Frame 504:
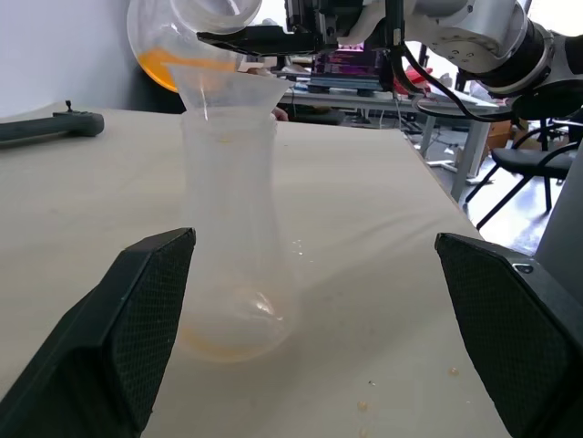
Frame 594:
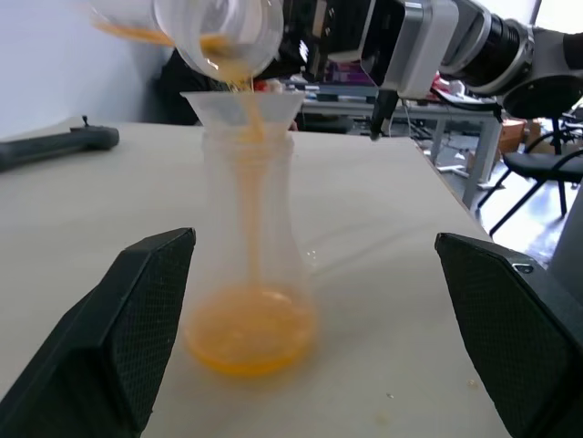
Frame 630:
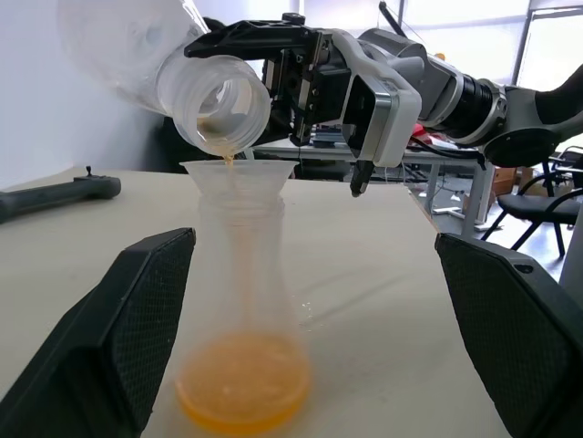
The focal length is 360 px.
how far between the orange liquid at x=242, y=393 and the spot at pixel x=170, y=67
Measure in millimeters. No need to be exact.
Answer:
about 201 mm
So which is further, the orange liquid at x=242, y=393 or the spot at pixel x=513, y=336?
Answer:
the orange liquid at x=242, y=393
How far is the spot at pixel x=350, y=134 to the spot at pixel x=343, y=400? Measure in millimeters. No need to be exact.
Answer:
about 164 mm
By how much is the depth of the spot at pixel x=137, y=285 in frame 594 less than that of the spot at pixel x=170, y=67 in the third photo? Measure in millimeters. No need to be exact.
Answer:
144 mm
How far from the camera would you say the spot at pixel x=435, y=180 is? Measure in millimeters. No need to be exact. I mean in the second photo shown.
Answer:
about 543 mm
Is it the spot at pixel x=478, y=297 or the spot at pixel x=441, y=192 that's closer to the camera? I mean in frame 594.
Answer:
the spot at pixel x=478, y=297
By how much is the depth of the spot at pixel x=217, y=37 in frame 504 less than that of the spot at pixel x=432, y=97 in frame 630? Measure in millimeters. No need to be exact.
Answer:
53 mm
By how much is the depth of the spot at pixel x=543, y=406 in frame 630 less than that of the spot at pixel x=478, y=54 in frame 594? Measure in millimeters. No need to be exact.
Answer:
216 mm
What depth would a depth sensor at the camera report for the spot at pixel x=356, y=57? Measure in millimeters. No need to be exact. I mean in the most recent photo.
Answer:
about 210 mm
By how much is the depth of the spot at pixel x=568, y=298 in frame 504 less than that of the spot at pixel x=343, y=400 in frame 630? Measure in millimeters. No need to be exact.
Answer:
157 mm
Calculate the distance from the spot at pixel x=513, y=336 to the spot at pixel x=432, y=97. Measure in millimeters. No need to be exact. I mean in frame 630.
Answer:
about 284 mm
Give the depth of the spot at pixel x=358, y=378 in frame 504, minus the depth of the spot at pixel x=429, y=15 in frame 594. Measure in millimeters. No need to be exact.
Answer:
34 mm
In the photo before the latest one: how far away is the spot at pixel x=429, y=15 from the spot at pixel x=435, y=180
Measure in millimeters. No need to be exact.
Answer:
about 415 mm
